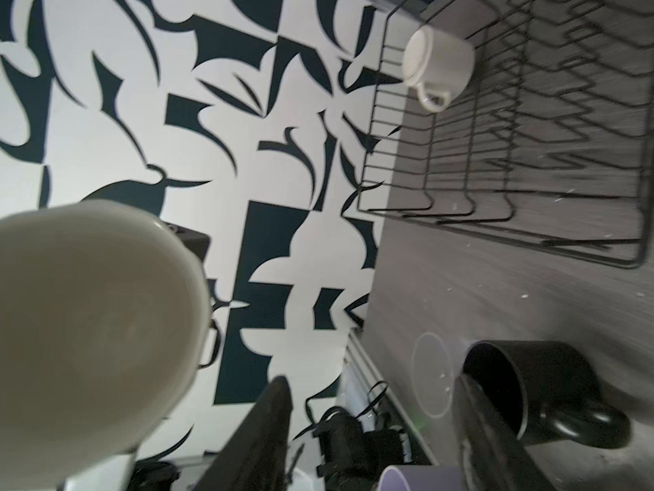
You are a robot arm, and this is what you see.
(1) From this photo, how wide is the white mug at column 436, row 59?
Solution: approx. 105 millimetres
